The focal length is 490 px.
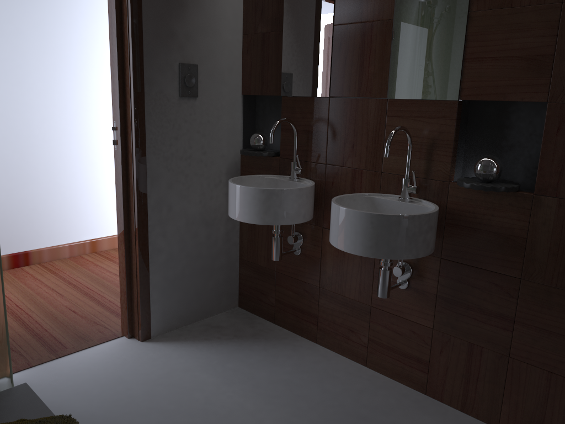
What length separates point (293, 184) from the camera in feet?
7.99

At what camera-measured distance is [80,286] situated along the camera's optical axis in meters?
3.23

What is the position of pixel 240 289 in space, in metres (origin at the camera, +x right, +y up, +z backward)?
(-0.25, -0.47, -2.97)

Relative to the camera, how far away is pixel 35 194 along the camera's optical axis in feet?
11.7

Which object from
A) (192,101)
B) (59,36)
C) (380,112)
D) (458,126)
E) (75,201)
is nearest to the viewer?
(458,126)

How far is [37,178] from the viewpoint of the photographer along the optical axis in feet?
11.6

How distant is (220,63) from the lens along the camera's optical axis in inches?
102

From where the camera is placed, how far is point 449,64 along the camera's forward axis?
1.88 meters

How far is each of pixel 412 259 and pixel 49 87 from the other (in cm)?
284

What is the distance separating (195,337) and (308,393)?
0.75 meters

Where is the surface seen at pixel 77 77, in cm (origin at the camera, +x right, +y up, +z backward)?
(-152, 99, -362)

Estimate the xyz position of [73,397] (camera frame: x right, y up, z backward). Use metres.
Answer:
(-0.88, -0.78, -2.06)

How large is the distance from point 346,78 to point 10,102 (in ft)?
7.92

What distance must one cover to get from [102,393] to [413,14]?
203 centimetres

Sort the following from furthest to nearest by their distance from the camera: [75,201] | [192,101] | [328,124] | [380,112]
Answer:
[75,201] > [192,101] > [328,124] > [380,112]

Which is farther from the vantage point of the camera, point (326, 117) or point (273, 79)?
point (273, 79)

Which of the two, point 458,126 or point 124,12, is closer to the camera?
point 458,126

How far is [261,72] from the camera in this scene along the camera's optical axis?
2.60 meters

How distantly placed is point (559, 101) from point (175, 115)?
1.68 metres

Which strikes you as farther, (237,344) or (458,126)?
(237,344)

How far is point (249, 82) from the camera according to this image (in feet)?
8.77

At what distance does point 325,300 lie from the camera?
250 centimetres

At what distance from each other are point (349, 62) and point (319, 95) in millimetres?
220
